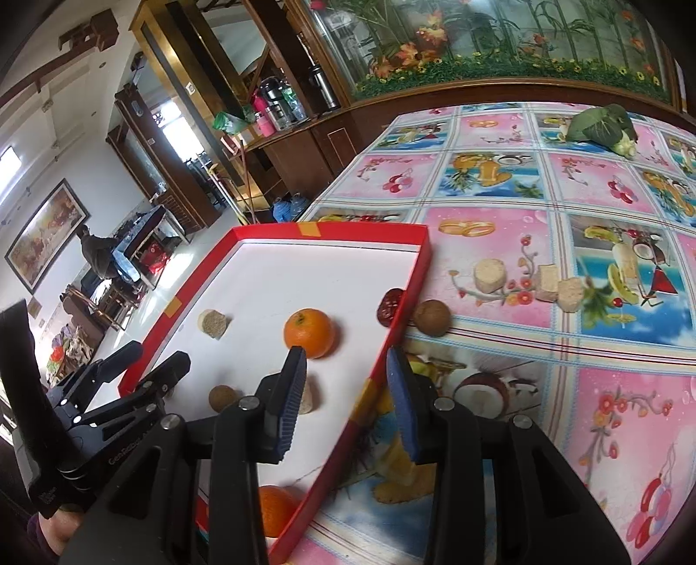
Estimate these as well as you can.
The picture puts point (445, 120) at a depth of 0.415 m.
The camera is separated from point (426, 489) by 0.106 m.
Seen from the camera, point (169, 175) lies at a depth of 2.759 m.
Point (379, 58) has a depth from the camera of 0.956 m.
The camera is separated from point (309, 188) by 1.631 m.
